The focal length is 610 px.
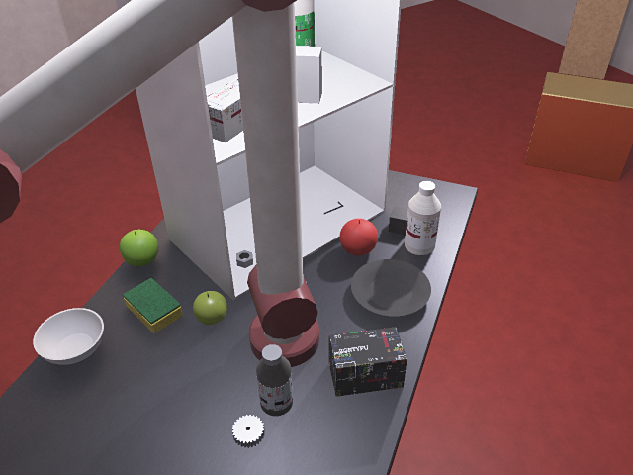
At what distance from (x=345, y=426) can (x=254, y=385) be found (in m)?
0.169

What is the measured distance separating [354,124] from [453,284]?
1339 mm

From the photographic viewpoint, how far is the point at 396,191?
4.707 feet

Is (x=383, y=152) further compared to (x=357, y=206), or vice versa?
(x=357, y=206)

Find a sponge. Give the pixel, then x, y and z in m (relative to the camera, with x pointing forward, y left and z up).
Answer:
[152,305], at (1.124, 0.301, -0.125)

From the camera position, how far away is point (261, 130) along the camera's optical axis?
2.544 feet

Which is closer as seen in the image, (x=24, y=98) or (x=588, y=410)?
(x=24, y=98)

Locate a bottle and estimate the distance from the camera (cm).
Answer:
(422, 221), 120.7 cm

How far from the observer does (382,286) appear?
119.3cm

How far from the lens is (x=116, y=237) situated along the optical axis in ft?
9.010

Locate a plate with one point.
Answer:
(391, 287)

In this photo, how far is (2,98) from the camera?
62.1cm

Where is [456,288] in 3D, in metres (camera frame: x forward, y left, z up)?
(2.473, -0.566, -0.206)

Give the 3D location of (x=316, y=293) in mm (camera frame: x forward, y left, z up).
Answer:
(1186, -1, -108)

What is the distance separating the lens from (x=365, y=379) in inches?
38.89

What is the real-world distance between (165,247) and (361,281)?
424mm

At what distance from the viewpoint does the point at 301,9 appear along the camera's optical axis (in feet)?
3.703

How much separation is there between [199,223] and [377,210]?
0.429 m

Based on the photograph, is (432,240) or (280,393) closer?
(280,393)

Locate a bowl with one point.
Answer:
[69,335]

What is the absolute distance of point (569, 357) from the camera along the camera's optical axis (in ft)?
7.225
